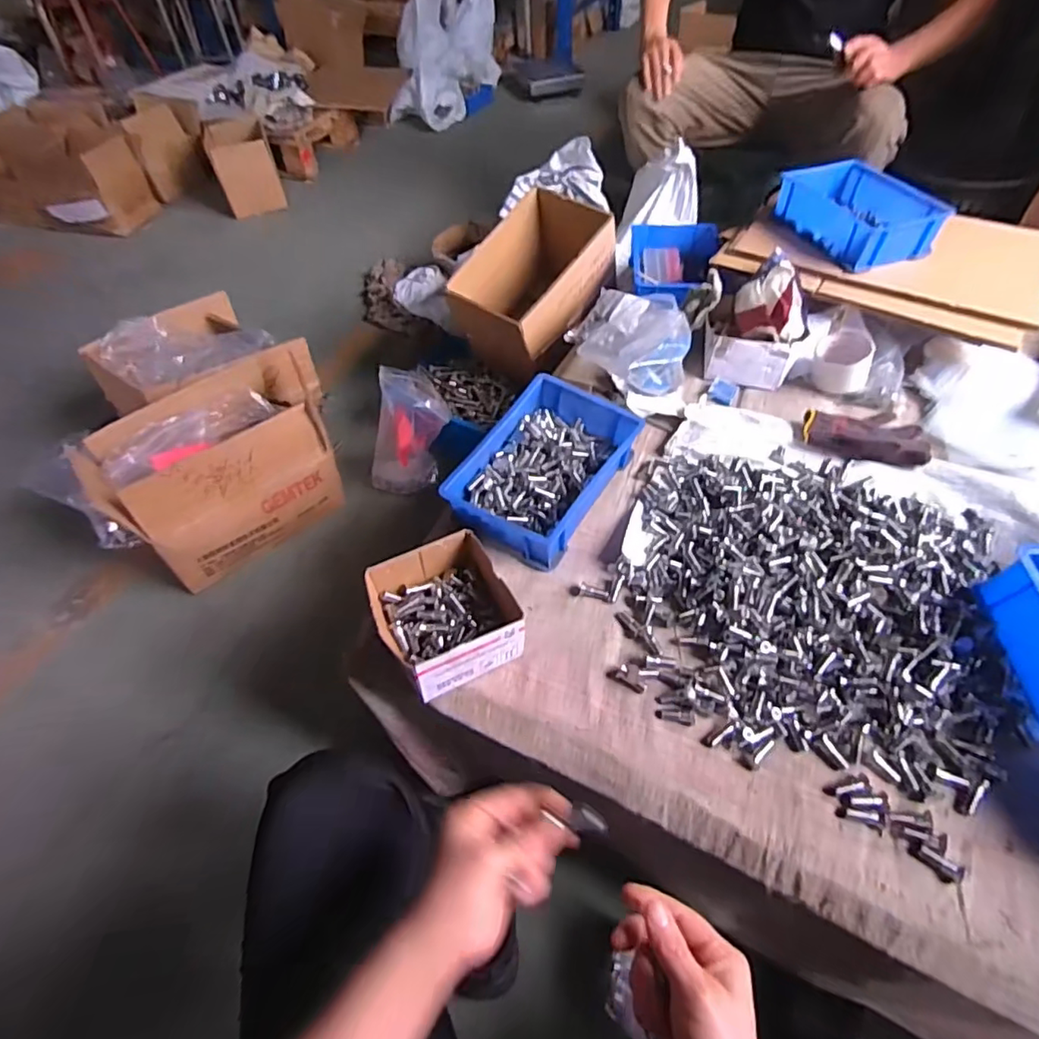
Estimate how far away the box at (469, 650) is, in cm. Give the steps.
Edge pixels: (413, 549), (478, 678)
True size ≈ 16.6 cm
Size in the image = √((478 - 413)² + (678 - 549)²) = 144 px
Focal length ≈ 580 px
Depth = focal length · true size / size in the image = 580 · 16.6 / 144 = 66.9 cm
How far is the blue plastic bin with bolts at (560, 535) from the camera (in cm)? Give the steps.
Edge pixels: (590, 393), (487, 540)
True size ≈ 24.7 cm
Size in the image = √((590 - 487)² + (540 - 393)²) = 179 px
Depth = focal length · true size / size in the image = 580 · 24.7 / 179 = 80.0 cm
